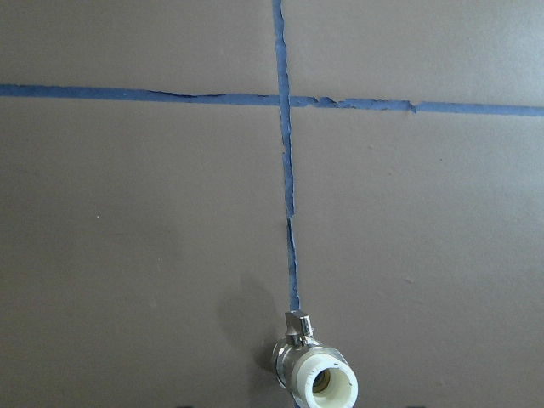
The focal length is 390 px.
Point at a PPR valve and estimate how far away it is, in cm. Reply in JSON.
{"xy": [312, 370], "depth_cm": 23.5}
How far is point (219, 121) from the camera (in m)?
0.337
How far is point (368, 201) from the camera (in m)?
0.356
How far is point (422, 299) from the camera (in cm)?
35.3
